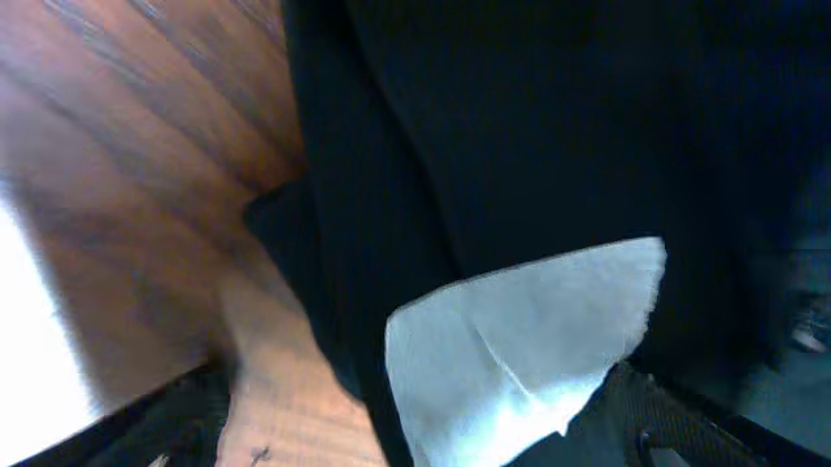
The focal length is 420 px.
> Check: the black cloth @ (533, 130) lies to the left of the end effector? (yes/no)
no
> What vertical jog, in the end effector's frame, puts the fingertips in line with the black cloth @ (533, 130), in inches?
up by 2.1 inches
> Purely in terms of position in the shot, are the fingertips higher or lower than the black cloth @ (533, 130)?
lower
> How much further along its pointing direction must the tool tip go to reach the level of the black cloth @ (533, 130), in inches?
0.8 inches
